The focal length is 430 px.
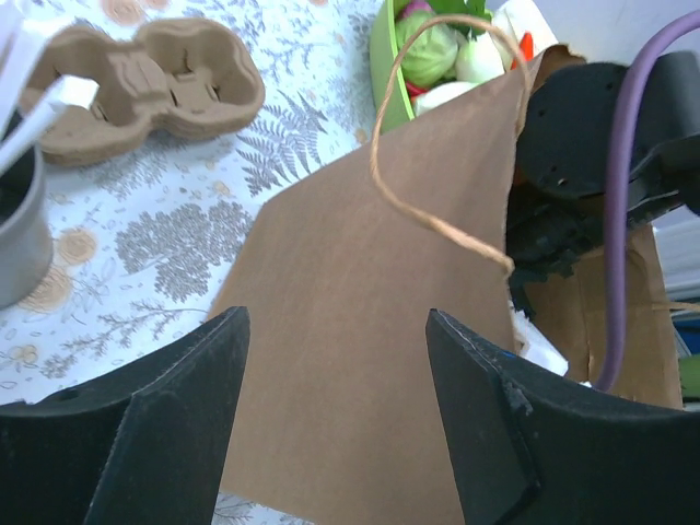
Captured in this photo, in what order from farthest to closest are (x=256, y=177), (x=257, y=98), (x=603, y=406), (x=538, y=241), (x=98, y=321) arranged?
1. (x=256, y=177)
2. (x=257, y=98)
3. (x=98, y=321)
4. (x=538, y=241)
5. (x=603, y=406)

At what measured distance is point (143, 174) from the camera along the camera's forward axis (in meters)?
0.40

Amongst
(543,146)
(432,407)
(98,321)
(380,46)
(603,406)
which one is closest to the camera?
(603,406)

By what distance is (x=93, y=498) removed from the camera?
63mm

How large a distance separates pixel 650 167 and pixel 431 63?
1.335 ft

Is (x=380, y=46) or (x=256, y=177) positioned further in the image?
(x=380, y=46)

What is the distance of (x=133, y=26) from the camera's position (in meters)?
0.43

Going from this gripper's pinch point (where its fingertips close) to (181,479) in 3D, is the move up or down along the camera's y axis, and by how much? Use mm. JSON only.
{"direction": "down", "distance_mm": 27}

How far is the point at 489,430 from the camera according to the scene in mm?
89

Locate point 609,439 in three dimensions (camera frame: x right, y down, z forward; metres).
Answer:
(0.031, 0.020, 0.049)

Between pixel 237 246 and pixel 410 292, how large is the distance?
273 mm

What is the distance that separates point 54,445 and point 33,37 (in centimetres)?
21.0

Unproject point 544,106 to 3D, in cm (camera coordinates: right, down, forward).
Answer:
(8.9, -7.0, 18.6)

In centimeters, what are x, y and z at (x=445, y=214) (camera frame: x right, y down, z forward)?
(4.7, -2.3, 19.3)

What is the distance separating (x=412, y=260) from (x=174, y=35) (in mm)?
326

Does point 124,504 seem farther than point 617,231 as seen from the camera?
No

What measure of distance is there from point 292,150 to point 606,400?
460mm

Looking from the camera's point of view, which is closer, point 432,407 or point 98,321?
point 432,407

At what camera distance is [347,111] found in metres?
0.56

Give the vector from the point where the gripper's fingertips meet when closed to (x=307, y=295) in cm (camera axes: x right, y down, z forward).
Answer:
(-1.9, 0.0, 11.5)

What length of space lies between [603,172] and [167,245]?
1.135 ft

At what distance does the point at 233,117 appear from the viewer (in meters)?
0.39

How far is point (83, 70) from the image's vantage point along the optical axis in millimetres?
352

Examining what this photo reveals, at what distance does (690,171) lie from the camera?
186 millimetres

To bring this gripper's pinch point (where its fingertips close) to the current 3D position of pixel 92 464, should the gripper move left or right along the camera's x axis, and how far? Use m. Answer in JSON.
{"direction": "left", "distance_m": 0.033}

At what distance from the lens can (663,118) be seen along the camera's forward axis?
15.7cm

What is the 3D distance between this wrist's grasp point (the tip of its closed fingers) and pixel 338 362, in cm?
7.3
